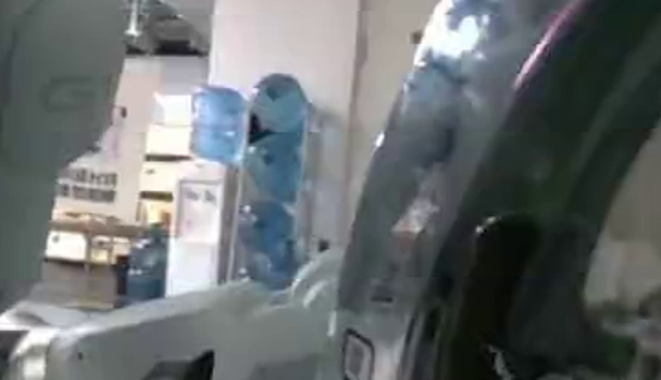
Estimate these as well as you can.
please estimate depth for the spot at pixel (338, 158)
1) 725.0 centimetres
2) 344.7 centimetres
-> 2)
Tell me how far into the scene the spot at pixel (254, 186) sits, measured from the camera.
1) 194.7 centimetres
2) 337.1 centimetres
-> 2)
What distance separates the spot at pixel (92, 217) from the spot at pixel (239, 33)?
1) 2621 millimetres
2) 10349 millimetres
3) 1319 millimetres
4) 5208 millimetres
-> 3)
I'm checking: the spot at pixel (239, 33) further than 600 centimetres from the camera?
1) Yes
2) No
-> 2)
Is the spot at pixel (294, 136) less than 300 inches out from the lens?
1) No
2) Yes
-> 2)
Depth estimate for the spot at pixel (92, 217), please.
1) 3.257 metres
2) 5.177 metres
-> 1)
